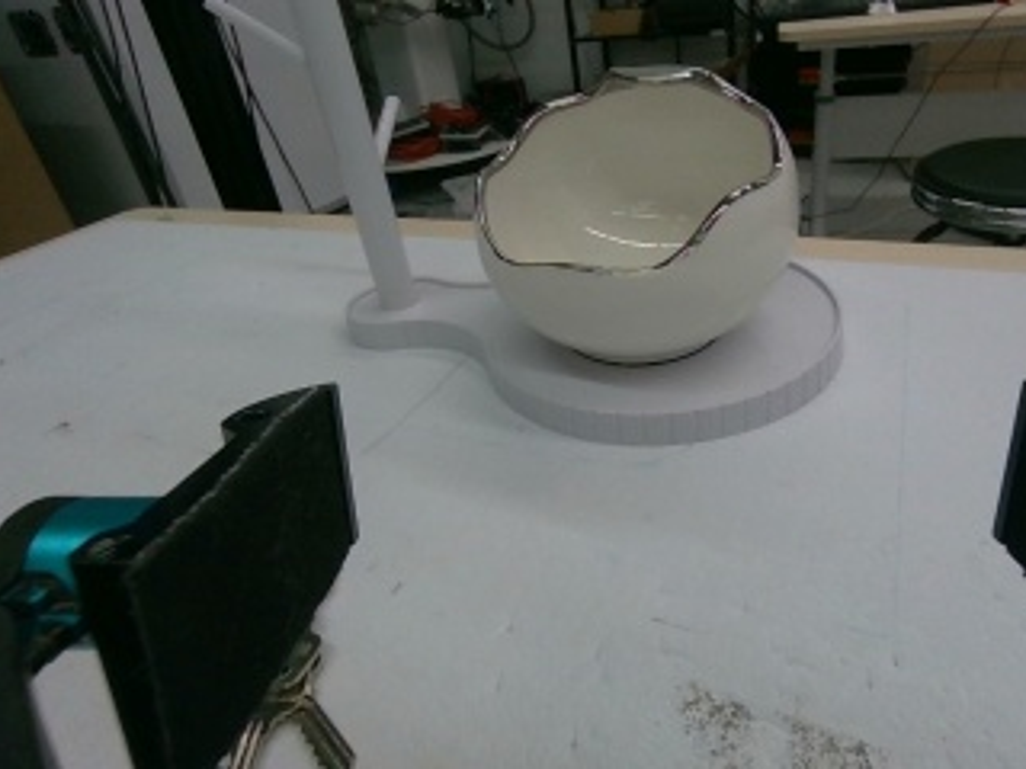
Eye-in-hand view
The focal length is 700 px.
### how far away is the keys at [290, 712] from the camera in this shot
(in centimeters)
18.8

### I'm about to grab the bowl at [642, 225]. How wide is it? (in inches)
5.1

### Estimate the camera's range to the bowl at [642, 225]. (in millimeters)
344

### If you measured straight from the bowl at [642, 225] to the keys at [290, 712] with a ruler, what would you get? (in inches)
9.9

